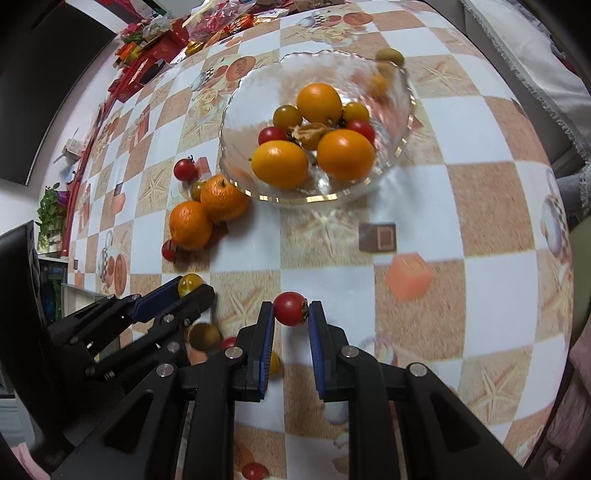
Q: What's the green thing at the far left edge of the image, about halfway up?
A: It's a leafy green plant.
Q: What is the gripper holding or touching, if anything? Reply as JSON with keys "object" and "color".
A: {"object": "cherry tomato", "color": "red"}
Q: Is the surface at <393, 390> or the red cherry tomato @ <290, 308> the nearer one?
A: The surface at <393, 390>
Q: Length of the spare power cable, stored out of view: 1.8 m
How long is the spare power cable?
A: 1.8 m
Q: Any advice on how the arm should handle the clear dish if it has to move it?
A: Grip it gently by the rim and keep it level so the fruit doesn't roll out.
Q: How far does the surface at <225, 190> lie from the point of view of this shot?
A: 14.8cm
